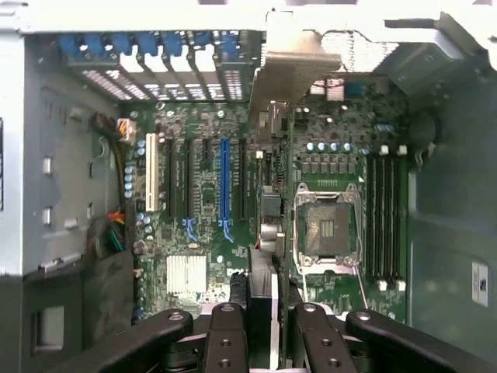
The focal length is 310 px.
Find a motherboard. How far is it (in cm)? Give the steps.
Pixel: (204, 182)
Edges: (130, 202), (406, 202)
Apparent size = 406 - 130 = 276 px
Physical size ≈ 31.4 cm
Depth = focal length × physical size / apparent size = 310 × 31.4 / 276 = 35.3 cm
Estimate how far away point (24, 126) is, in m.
0.208
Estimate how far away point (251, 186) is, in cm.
34.6
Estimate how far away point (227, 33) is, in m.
0.224
